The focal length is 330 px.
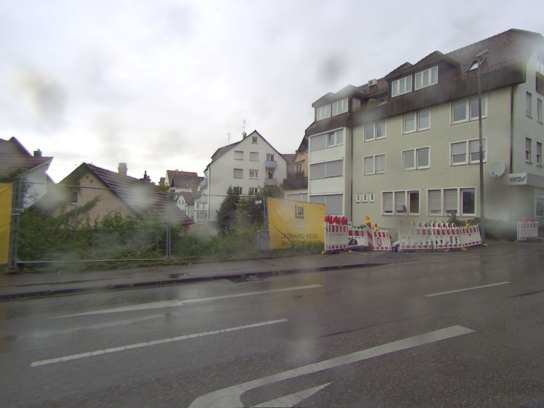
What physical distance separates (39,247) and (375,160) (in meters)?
24.7

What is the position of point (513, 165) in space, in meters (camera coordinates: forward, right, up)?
(19.89, 14.45, 2.21)

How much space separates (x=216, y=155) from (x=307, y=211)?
1575 inches

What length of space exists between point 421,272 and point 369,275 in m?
2.34

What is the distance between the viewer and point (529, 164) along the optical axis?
2141 centimetres

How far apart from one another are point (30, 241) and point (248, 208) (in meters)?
33.9

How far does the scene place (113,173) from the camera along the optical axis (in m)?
19.0

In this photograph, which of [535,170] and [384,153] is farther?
[384,153]

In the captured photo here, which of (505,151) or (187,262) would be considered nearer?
(187,262)

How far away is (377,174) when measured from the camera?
27.8 metres

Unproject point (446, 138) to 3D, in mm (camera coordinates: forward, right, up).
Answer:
(23196, 12116, 4356)

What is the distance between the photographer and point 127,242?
396 inches

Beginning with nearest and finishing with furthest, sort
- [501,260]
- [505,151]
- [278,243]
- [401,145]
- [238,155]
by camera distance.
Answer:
[278,243] < [501,260] < [505,151] < [401,145] < [238,155]

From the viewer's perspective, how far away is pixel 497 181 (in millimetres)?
20511

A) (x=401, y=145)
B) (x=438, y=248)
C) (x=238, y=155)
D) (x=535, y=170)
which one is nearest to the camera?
(x=438, y=248)

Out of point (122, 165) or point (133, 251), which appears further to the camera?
point (122, 165)

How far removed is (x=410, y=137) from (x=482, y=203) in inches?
274

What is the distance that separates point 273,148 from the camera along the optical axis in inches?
2129

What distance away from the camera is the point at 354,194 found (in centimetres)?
2963

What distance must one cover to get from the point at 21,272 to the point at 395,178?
24.5m

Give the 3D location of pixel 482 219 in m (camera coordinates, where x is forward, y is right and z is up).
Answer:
(20.33, 12.86, -0.90)

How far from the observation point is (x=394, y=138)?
26.5 metres

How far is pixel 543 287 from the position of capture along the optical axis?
6671 mm
